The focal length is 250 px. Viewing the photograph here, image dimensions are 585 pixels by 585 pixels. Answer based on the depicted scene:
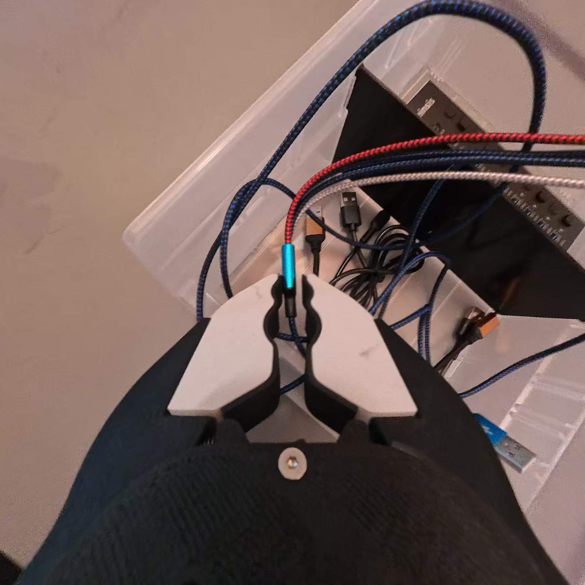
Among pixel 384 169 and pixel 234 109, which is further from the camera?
pixel 234 109

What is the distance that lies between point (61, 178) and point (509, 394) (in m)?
0.342

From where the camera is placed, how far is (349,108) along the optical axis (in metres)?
0.145

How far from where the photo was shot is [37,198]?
17.9 cm

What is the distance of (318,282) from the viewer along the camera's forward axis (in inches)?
4.64

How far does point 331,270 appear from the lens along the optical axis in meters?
0.194

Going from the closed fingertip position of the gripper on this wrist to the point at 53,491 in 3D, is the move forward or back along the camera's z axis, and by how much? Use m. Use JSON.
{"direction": "forward", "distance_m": 0.020}

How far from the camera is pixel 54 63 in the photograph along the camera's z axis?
0.188 metres

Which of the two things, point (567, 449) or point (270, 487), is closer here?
point (270, 487)

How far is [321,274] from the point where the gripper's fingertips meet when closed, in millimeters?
54

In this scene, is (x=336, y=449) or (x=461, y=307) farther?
(x=461, y=307)

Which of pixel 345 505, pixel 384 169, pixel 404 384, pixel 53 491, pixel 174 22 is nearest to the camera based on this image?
pixel 345 505

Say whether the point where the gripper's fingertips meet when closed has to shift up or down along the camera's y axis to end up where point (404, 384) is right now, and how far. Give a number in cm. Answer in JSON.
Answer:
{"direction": "down", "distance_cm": 3.4}

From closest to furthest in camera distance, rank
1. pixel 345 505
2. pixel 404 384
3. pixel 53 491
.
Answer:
pixel 345 505
pixel 404 384
pixel 53 491

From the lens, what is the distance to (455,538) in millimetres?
41

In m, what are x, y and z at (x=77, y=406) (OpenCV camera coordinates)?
(-0.149, 0.079, 0.170)

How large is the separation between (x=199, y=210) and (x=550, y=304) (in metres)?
0.214

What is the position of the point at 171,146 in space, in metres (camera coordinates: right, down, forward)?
(-0.095, -0.114, 0.192)

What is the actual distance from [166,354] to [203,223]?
62 mm

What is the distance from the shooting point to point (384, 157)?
5.05 inches

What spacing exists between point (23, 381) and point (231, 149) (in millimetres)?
211

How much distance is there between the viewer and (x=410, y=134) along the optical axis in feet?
0.435

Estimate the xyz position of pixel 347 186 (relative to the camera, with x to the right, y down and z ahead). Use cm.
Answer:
(2.6, -5.1, 11.8)

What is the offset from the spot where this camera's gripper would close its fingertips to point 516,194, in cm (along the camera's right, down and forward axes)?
(17.0, -6.6, 4.2)

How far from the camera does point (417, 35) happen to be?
15.9 centimetres

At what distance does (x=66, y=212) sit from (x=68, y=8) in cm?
16.4

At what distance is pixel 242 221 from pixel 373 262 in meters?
0.101
